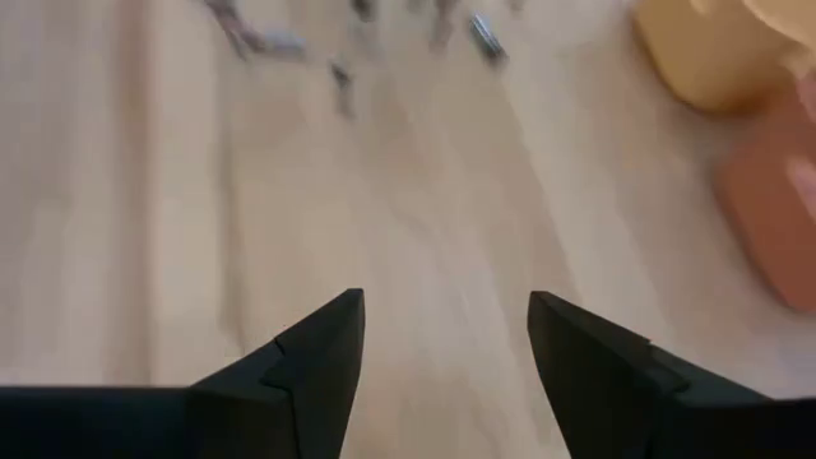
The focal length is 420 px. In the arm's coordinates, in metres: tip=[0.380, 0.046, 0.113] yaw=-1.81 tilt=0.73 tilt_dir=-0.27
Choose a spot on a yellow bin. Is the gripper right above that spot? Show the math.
Yellow bin: pixel (723, 43)
Where the gripper would land: (423, 346)
Gap right in the image ≈ 0.176 m
Gap up in the image ≈ 0.169 m
Image right, in the arm's axes = (cos(yaw), sin(yaw)) = (cos(-1.81), sin(-1.81)) = (-0.237, -0.972)
Image up, in the arm's axes = (-sin(yaw), cos(yaw)) = (0.972, -0.237)
Move = gap right * image right + gap up * image up = 0.176 * (-0.237, -0.972) + 0.169 * (0.972, -0.237) = (0.123, -0.211) m
Goal = tip + move = (0.380, 0.046) + (0.123, -0.211) = (0.503, -0.165) m
Distance to move = sqrt(0.123^2 + (-0.211)^2) = 0.244 m
Lined up (within 0.02 m)? 0.244 >= 0.02, so no
